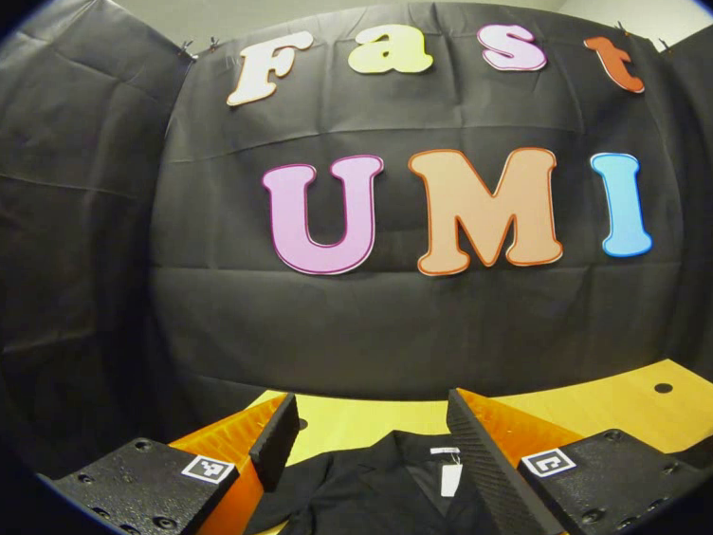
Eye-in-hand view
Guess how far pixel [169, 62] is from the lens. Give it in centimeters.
approximately 64.9 centimeters
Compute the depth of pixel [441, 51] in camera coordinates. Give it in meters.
approximately 0.554 meters
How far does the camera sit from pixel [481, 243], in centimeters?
approximately 56.6 centimeters
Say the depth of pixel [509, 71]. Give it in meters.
approximately 0.510 meters
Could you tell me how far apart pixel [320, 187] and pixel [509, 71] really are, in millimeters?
approximately 583 millimeters
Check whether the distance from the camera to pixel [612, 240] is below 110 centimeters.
yes
